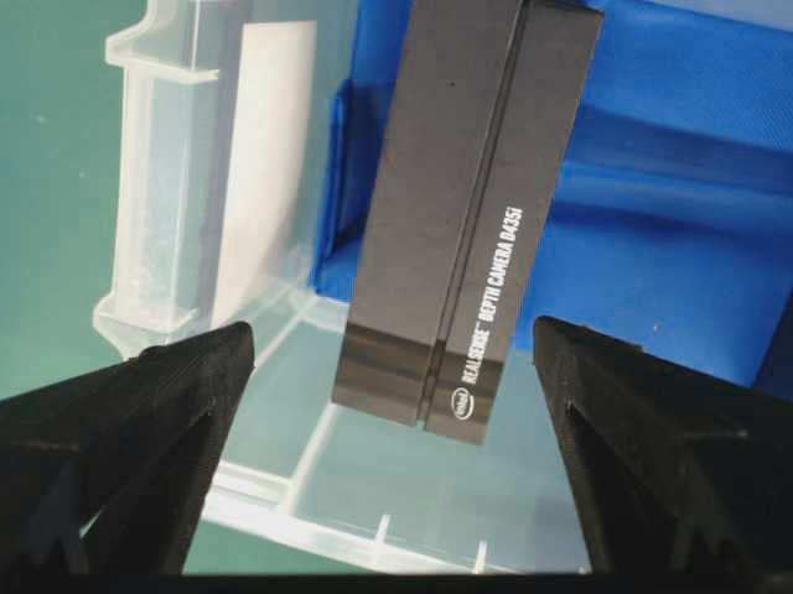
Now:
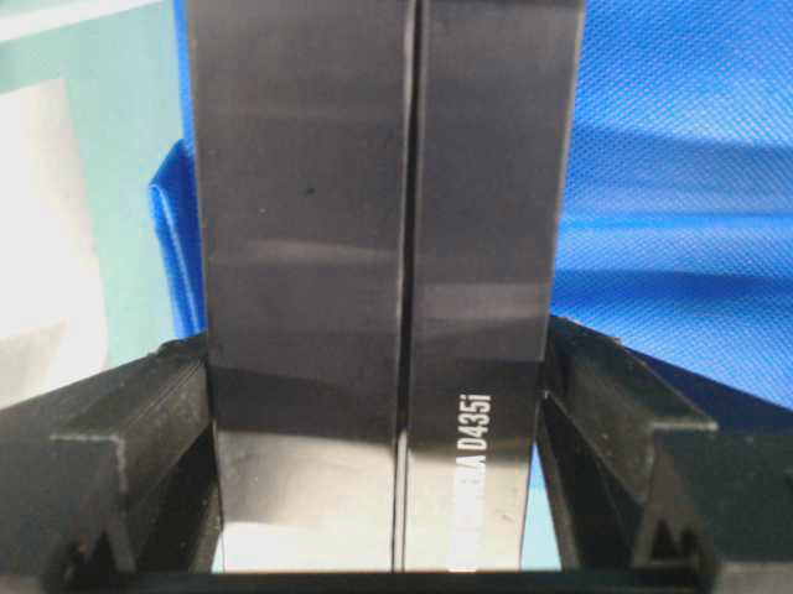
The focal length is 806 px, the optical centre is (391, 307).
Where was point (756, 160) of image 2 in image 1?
[698, 143]
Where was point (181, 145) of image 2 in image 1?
[351, 80]
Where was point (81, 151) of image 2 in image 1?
[314, 65]
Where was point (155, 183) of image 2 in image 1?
[338, 97]
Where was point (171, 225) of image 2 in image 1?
[340, 125]
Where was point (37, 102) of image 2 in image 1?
[307, 30]
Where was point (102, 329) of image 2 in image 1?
[298, 174]
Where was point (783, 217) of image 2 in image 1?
[710, 182]
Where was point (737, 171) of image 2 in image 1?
[686, 149]
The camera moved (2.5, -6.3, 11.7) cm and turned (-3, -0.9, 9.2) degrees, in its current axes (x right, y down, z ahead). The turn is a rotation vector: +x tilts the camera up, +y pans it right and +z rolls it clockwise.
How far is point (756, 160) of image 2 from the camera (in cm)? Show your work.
Match in image 1: (698, 143)
Lens distortion: small
Without the rotation = (698, 143) rotated by (3, 0.9, -9.2) degrees = (683, 48)
Disparity in y = 48 - 160 = -112 px
Pixels from centre = 48 - 307 = -259 px
Depth = (focal length · move down - pixels from centre · move ahead) / disparity = (806 · (-6.3) - (-259) · 11.7) / (-112) = (-5077.8 - (-3030.3)) / (-112) = -2047.5 / (-112) = 18.3 cm
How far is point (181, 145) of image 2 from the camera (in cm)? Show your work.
Match in image 1: (351, 80)
Lens distortion: small
Without the rotation = (351, 80) rotated by (3, 0.9, -9.2) degrees = (323, 43)
Disparity in x = 323 - 181 = 142 px
Pixels from centre = 323 - 391 = -68 px
Depth = (focal length · move right - pixels from centre · move ahead) / disparity = (806 · 2.5 - (-68) · 11.7) / 142 = (2015 - (-795.6)) / 142 = 2810.6 / 142 = 19.8 cm
